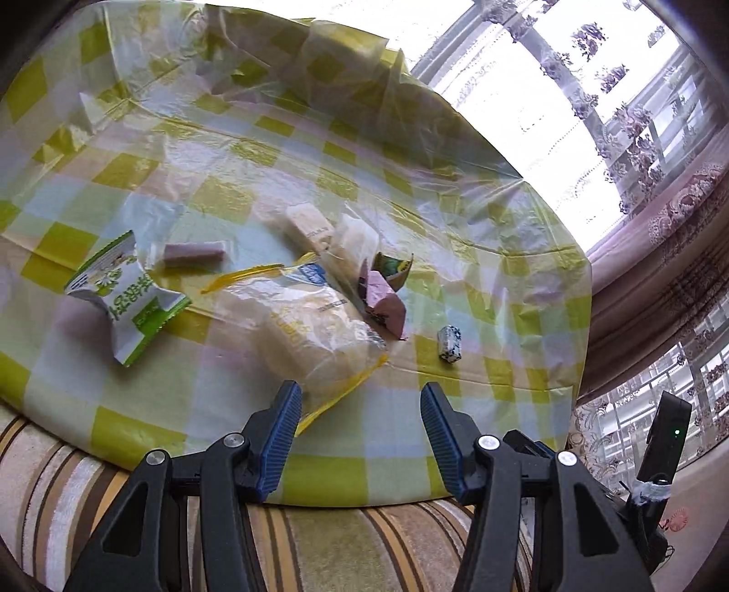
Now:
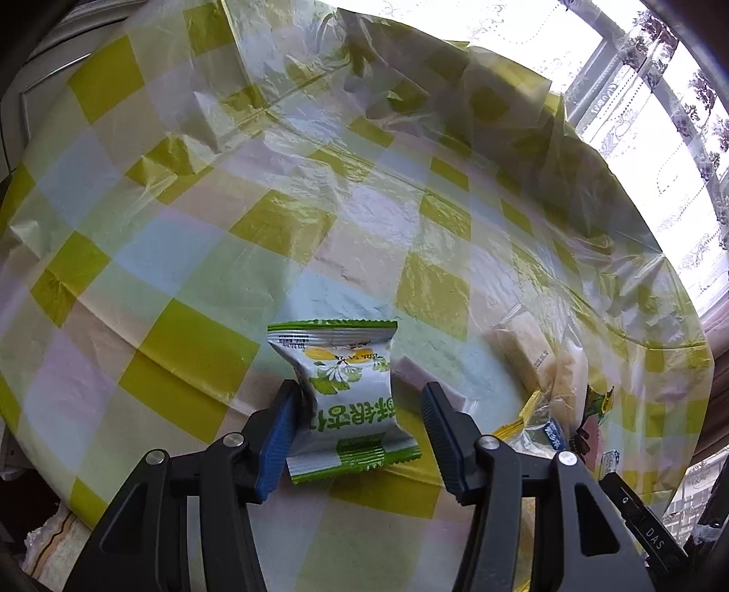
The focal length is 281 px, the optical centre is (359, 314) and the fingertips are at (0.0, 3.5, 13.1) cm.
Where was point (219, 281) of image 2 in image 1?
[82, 208]
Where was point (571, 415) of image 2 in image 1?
[342, 264]
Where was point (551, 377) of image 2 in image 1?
[327, 244]
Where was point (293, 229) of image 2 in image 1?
[130, 173]
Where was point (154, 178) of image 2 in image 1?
[49, 157]
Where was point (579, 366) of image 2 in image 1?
[354, 232]
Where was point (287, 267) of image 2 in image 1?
[122, 194]
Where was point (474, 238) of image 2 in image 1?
[277, 165]
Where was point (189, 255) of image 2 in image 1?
[67, 198]
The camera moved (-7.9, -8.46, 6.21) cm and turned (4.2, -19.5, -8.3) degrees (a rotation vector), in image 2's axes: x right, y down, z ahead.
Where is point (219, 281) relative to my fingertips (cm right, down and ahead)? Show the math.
Same point in image 1: (82, 208)
Lens distortion: too large to triangulate
Depth ~ 14.0 cm
Right of the camera ~ -7.7 cm
Down from the camera ~ -1.8 cm
Offset = (right, down, depth) - fingertips = (-7.7, -1.8, 14.0) - (0.0, 3.5, 13.1) = (-7.7, -5.3, 0.9) cm
Between the fingers? no
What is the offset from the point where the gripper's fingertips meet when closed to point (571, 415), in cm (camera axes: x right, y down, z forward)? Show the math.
Same point in image 1: (342, 264)
Lens distortion: too large to triangulate
Depth ~ 14.0 cm
Right of the camera ~ 14.2 cm
Down from the camera ~ 6.8 cm
Offset = (right, down, depth) - fingertips = (14.2, 6.8, 14.0) - (0.0, 3.5, 13.1) = (14.2, 3.3, 0.9) cm
Between the fingers? no
